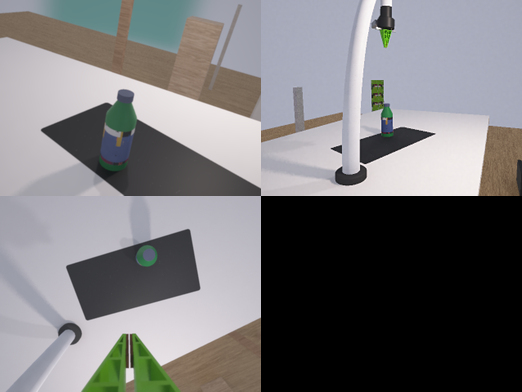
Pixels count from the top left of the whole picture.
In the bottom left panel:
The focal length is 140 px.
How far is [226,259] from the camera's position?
19.51 inches

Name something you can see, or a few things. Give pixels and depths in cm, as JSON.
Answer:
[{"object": "bottle", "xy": [147, 256], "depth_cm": 34.0}]

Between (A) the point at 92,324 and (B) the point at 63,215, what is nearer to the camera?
(B) the point at 63,215

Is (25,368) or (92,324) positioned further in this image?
(25,368)

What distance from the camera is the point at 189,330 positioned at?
0.557 metres

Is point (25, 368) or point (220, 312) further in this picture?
point (25, 368)

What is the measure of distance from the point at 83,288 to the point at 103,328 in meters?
0.179

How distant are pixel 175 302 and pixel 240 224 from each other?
1.133ft

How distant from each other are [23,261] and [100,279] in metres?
0.291

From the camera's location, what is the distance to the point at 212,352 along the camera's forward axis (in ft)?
5.306

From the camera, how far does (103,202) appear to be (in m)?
0.458

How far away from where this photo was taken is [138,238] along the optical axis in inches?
18.95

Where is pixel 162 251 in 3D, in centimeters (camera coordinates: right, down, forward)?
(11.6, -15.3, 49.0)

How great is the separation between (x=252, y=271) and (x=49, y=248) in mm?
751

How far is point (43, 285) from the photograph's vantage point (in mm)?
520

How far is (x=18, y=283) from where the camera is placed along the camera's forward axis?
1.702ft

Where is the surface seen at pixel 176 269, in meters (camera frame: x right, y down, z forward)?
(0.171, -0.092, 0.503)

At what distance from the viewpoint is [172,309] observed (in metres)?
0.538
